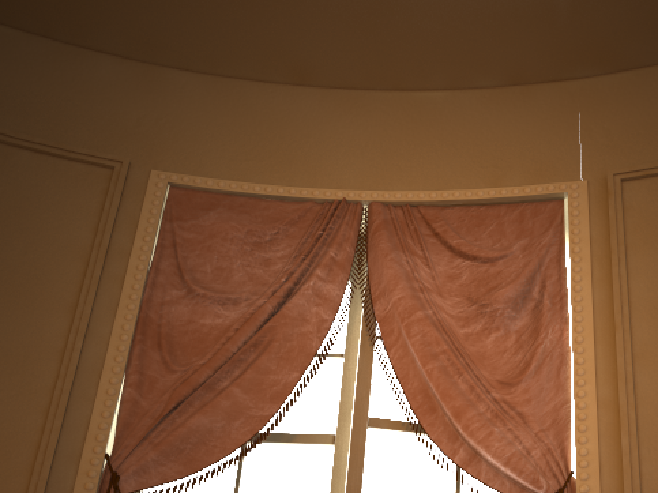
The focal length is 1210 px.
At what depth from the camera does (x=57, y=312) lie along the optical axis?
3.67m

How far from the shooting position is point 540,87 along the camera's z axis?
4.26 m

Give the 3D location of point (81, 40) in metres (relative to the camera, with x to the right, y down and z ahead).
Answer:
(-0.84, -0.70, 4.36)

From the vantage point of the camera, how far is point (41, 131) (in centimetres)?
410

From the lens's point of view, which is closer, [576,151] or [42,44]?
[576,151]

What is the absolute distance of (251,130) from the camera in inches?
168

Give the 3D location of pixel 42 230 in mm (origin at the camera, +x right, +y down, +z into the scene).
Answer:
(-875, -42, 3851)

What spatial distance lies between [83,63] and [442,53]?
1230mm

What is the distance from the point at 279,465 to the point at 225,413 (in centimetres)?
28

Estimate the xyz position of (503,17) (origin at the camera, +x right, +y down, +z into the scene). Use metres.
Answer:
(0.58, -0.76, 4.08)

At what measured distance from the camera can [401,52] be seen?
4246mm

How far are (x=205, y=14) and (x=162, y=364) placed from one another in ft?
4.21

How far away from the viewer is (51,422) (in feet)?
11.2

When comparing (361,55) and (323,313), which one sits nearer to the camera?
(323,313)

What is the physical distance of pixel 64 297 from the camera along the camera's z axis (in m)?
3.71

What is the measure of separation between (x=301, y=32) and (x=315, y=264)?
0.86 m

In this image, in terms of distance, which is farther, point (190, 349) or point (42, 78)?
point (42, 78)

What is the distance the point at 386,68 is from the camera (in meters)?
4.31

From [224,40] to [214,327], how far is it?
1140 mm

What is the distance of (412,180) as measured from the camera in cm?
407

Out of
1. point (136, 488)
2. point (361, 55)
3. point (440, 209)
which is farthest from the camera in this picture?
point (361, 55)

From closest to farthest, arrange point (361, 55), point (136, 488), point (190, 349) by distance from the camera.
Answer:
point (136, 488), point (190, 349), point (361, 55)

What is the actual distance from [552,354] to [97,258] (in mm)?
1419
